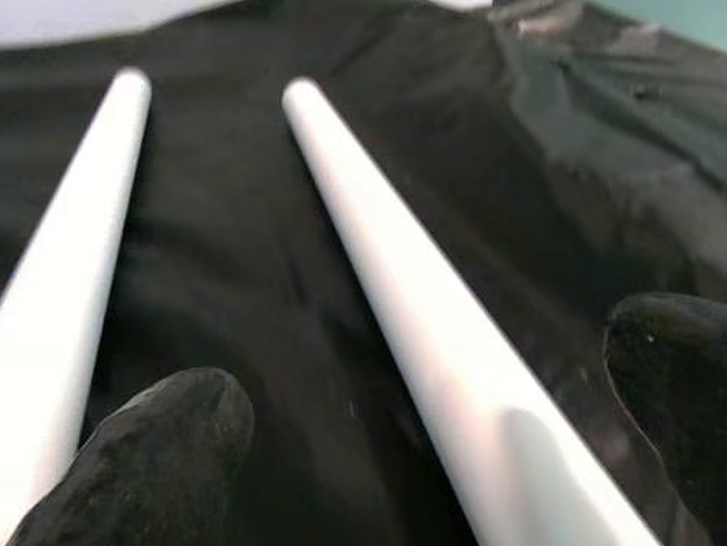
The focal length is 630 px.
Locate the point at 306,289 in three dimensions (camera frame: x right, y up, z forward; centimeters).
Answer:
(-2.1, -0.6, 22.6)

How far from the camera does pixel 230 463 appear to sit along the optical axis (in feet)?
0.287

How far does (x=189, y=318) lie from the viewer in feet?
0.700

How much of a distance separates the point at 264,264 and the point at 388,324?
7.7cm

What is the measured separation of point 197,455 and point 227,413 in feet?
0.040

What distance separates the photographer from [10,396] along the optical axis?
0.162 m

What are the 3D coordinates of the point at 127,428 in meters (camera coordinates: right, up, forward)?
(-0.029, -0.019, 0.076)

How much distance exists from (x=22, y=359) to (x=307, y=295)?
0.093m

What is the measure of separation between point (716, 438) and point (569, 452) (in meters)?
0.068

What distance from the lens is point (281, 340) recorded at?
0.207 meters

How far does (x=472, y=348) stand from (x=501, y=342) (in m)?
0.010

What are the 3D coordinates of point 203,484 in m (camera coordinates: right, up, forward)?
(-0.020, -0.027, 0.078)

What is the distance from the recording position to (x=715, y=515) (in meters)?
0.074

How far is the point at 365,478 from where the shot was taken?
17.0 centimetres

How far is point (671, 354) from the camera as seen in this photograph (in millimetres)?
85

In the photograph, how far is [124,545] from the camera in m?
0.062

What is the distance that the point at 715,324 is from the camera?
82 mm
